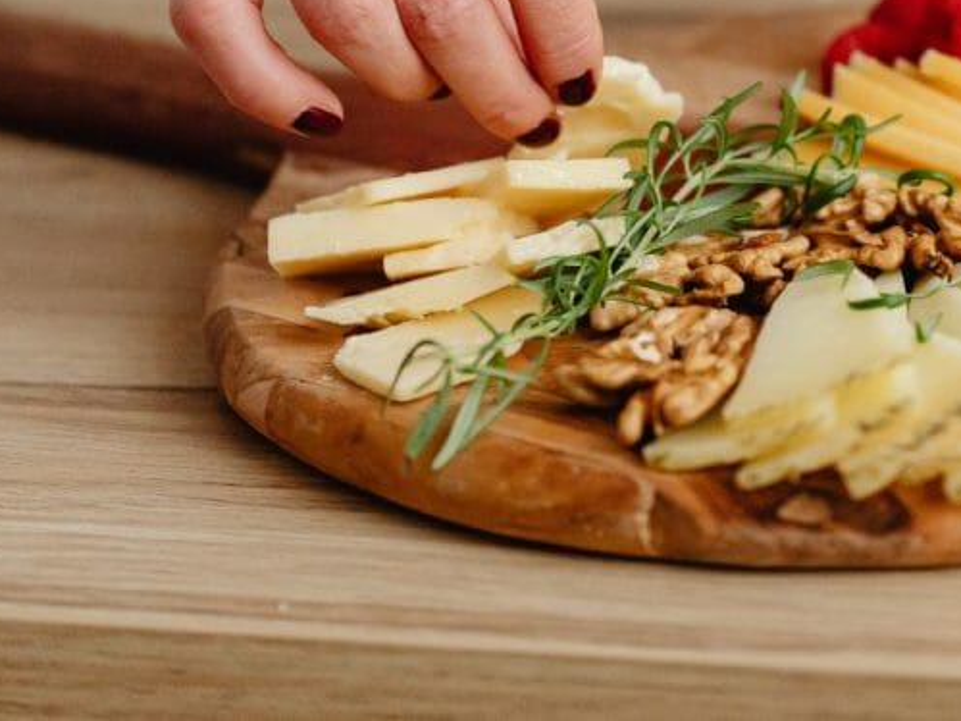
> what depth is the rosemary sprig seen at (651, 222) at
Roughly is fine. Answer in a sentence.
I'd say 75 centimeters.
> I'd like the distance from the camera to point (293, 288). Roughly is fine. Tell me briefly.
Roughly 78 centimeters.
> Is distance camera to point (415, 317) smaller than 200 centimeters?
yes
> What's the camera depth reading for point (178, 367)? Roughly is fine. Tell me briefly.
Roughly 78 centimeters.
